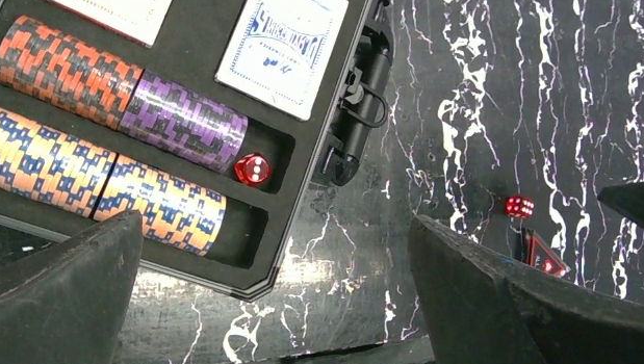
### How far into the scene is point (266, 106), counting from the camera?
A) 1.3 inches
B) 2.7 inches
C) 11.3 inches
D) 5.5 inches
C) 11.3 inches

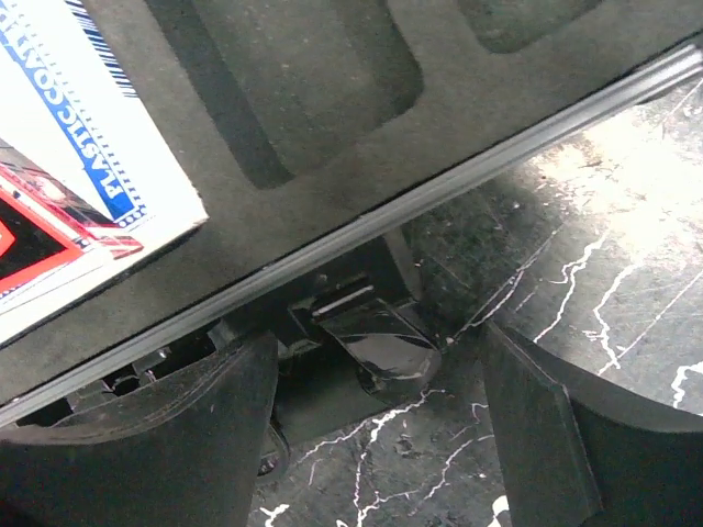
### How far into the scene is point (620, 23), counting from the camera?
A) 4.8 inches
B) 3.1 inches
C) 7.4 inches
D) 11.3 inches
B) 3.1 inches

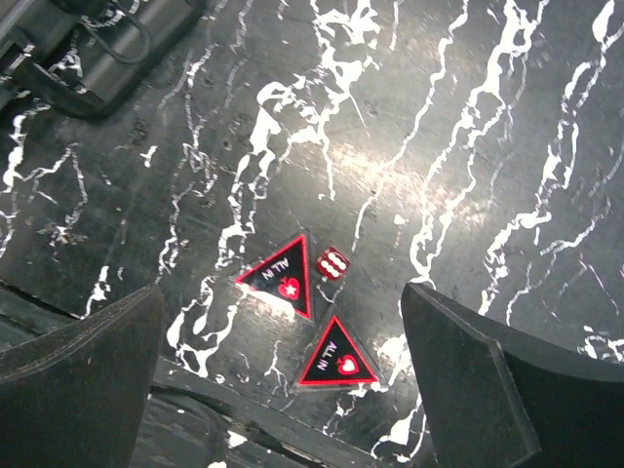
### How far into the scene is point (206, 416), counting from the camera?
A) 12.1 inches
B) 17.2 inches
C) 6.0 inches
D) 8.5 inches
A) 12.1 inches

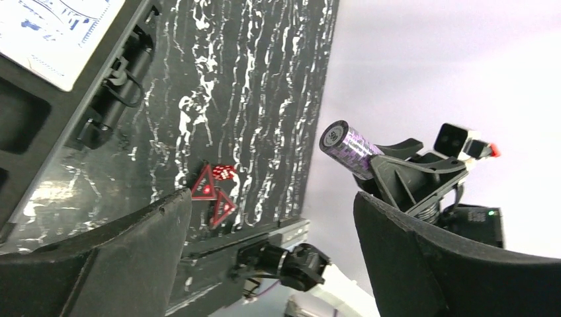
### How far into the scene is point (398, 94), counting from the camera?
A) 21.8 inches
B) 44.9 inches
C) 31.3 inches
C) 31.3 inches

